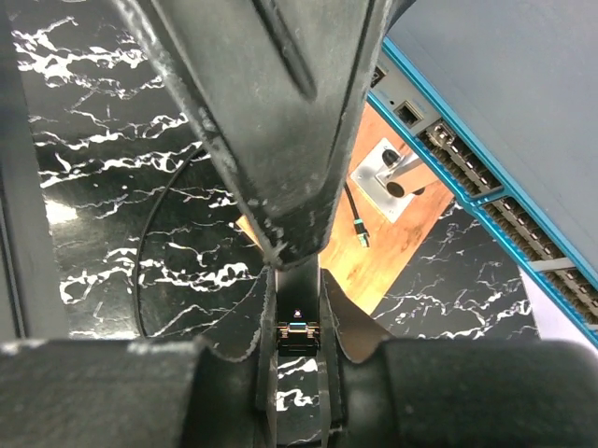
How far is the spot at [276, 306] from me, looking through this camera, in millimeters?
~107 mm.
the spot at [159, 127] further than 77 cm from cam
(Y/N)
N.
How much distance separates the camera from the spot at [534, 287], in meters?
~0.663 m.
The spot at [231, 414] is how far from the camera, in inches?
~2.2 in.
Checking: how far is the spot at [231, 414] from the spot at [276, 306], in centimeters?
~5.0 cm.
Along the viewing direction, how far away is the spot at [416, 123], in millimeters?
~236 mm.
